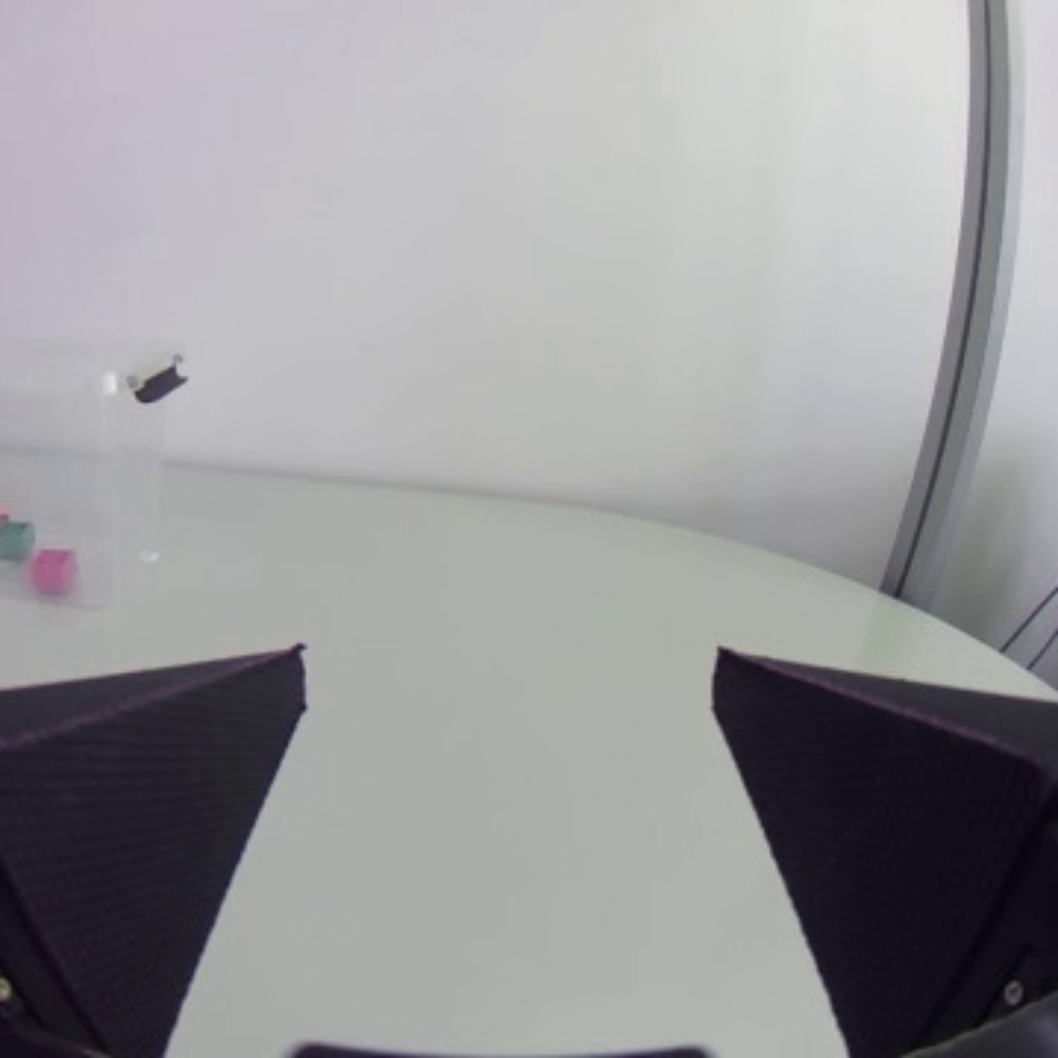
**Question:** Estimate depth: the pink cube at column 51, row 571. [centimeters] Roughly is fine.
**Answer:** 40 cm

